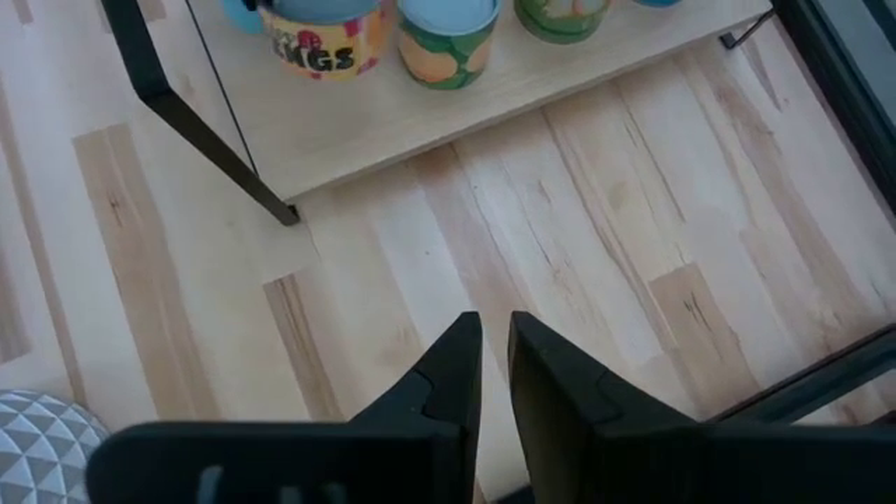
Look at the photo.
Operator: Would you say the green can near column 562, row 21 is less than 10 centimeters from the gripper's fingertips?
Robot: Nope
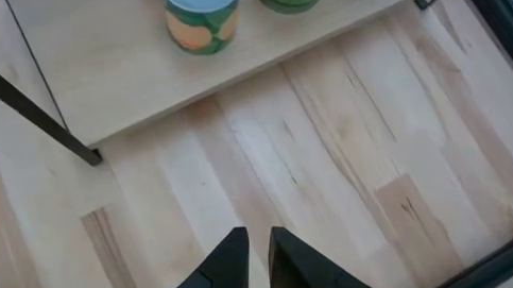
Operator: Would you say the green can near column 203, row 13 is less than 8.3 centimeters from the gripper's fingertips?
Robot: Nope
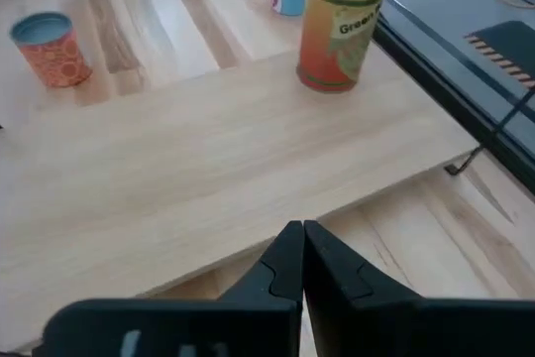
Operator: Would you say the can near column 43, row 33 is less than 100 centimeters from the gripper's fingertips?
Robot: Yep
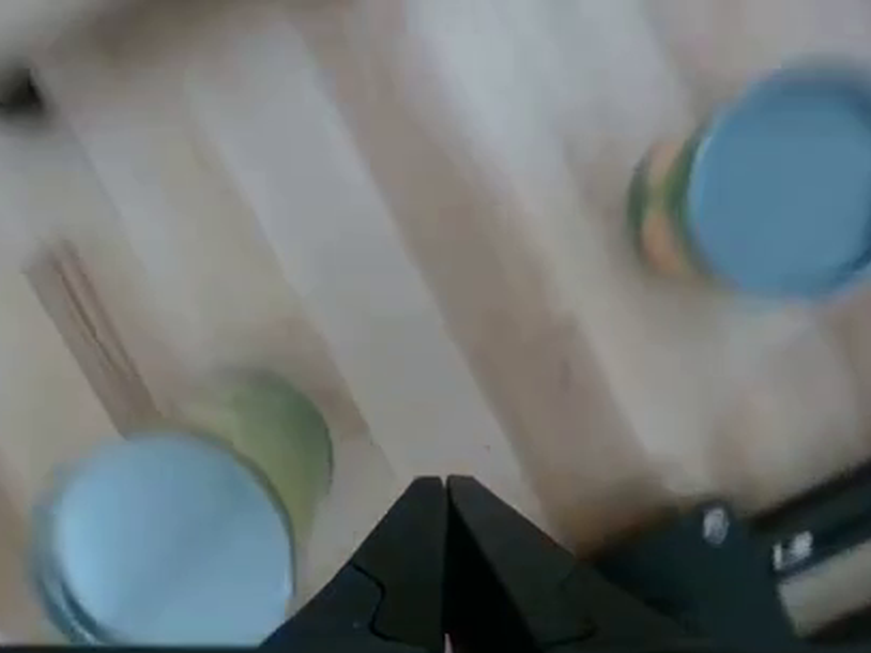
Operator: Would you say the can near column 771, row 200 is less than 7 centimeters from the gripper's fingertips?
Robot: Nope
